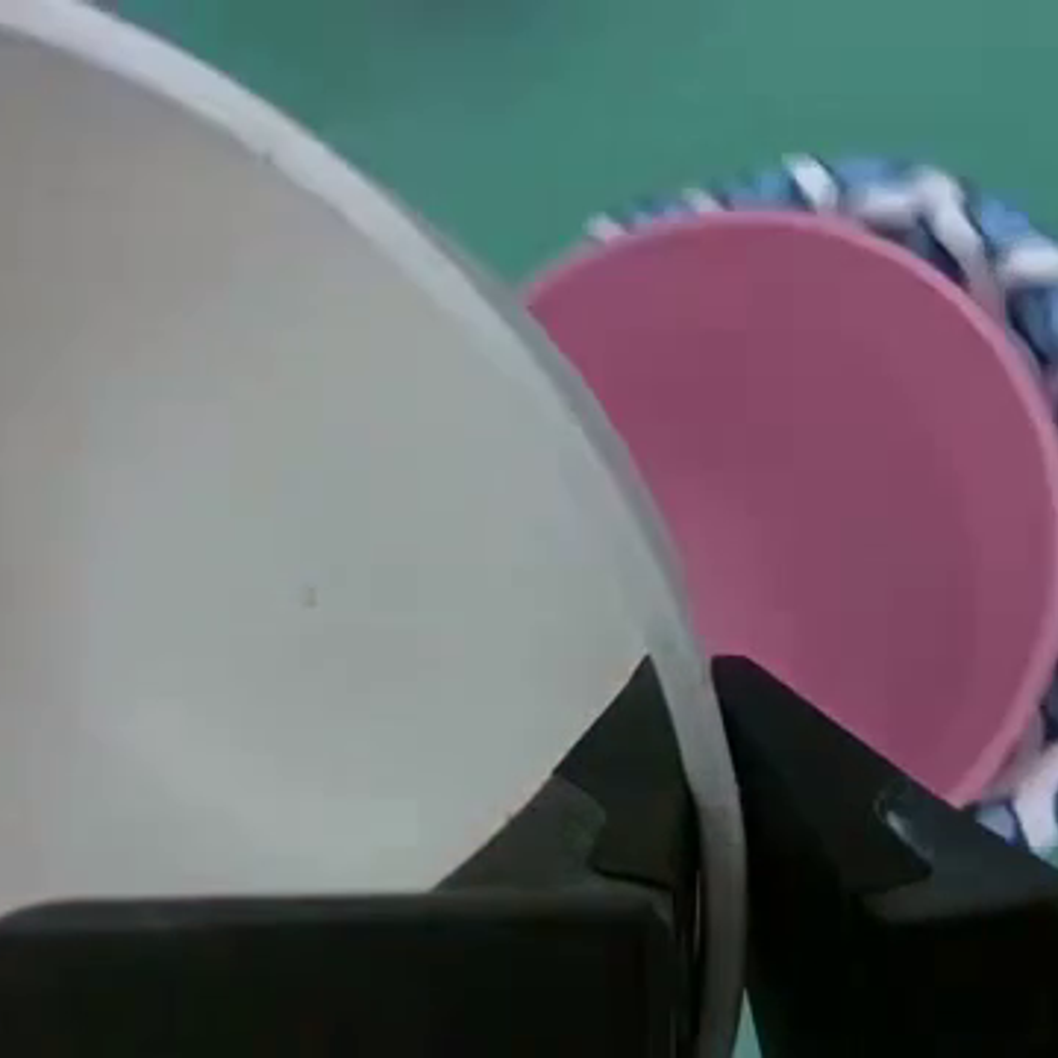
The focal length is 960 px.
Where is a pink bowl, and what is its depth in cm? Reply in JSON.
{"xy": [812, 383], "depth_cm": 24.6}
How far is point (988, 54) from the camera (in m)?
0.29
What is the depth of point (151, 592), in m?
0.13
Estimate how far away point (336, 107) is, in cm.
38.5
